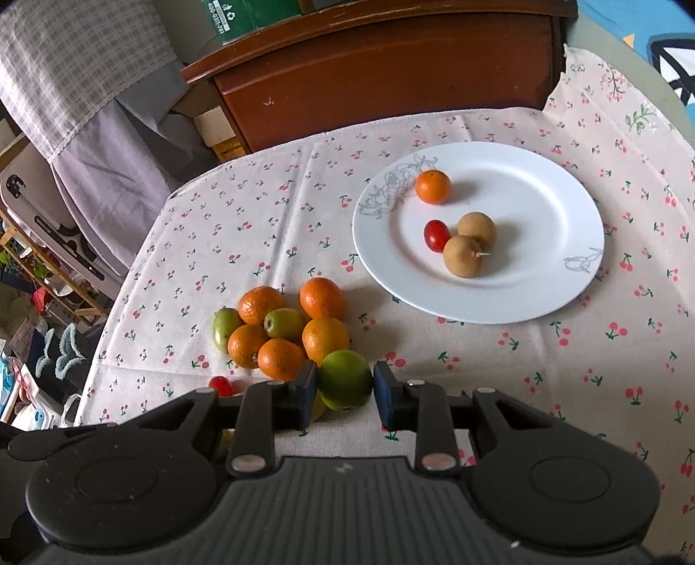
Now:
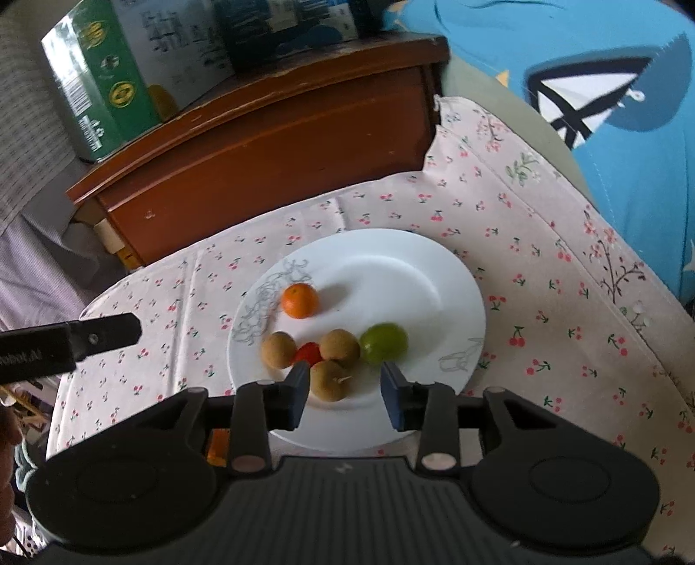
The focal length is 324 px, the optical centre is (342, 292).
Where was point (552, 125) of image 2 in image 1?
[670, 85]
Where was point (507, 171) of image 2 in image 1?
[626, 120]
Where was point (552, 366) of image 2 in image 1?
[654, 295]
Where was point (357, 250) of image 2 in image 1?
[486, 158]
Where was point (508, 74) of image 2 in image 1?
[634, 38]
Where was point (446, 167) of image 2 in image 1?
[565, 112]
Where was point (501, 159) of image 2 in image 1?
[621, 109]
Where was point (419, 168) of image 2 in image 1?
[540, 108]
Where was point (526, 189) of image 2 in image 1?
[641, 138]
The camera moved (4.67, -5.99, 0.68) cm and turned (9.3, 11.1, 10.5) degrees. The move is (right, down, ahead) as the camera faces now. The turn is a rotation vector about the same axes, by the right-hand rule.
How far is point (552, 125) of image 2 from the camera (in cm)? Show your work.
In image 1: (670, 85)
Lens distortion: too large to triangulate
Depth ≈ 15.9 cm
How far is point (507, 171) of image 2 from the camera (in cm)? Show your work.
In image 1: (626, 120)
Lens distortion: too large to triangulate
Depth ≈ 23.6 cm
